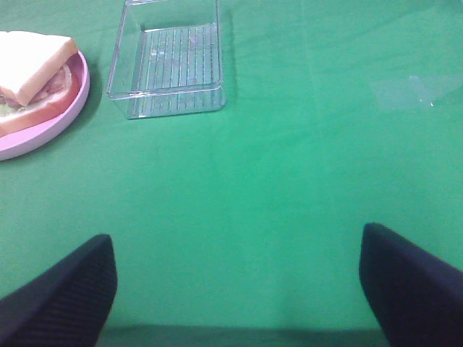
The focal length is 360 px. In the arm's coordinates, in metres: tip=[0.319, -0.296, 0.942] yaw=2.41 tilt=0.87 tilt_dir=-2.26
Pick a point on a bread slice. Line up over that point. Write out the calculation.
Bread slice: at (32, 57)
Where the gripper would land: (236, 318)
Offset right in the image ~ -0.241 m
Offset up in the image ~ 0.288 m
Image right, in the arm's axes = (cos(yaw), sin(yaw)) = (cos(2.41), sin(2.41)) = (-0.744, 0.668)
Image up, in the arm's axes = (-sin(yaw), cos(yaw)) = (-0.668, -0.744)
Move = offset right * image right + offset up * image up = -0.241 * (-0.744, 0.668) + 0.288 * (-0.668, -0.744) = (-0.013, -0.375) m
Goal = tip + move = (0.319, -0.296) + (-0.013, -0.375) = (0.306, -0.671) m
Length of the move = sqrt((-0.013)**2 + (-0.375)**2) = 0.375 m
Lined up before moving (within 0.02 m)? 0.375 >= 0.02, so no
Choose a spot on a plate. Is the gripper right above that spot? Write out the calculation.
Plate: at (17, 144)
Where the gripper would land: (236, 318)
Offset right in the image ~ -0.239 m
Offset up in the image ~ 0.178 m
Image right, in the arm's axes = (cos(yaw), sin(yaw)) = (cos(2.41), sin(2.41)) = (-0.744, 0.668)
Image up, in the arm's axes = (-sin(yaw), cos(yaw)) = (-0.668, -0.744)
Move = offset right * image right + offset up * image up = -0.239 * (-0.744, 0.668) + 0.178 * (-0.668, -0.744) = (0.059, -0.292) m
Goal = tip + move = (0.319, -0.296) + (0.059, -0.292) = (0.378, -0.588) m
Length of the move = sqrt(0.059**2 + (-0.292)**2) = 0.298 m
Lined up (within 0.02 m)? 0.298 >= 0.02, so no
